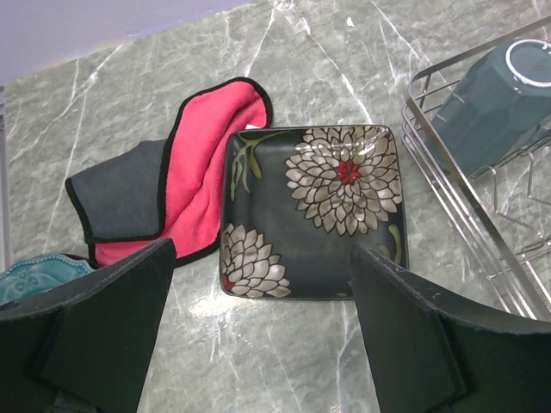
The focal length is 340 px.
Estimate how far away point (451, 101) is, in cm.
31.6
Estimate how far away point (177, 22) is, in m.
0.49
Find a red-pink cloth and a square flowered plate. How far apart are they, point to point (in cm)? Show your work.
Red-pink cloth: pixel (220, 111), depth ≈ 40.2 cm
Square flowered plate: pixel (311, 191), depth ≈ 38.6 cm
Offset in the image plane ≈ 14.3 cm
Depth offset = 40.2 - 38.6 = 1.6 cm
Distance = √(offset in the image plane² + depth offset²) = √(14.3² + 1.6²) = 14.4 cm
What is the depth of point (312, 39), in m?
0.46
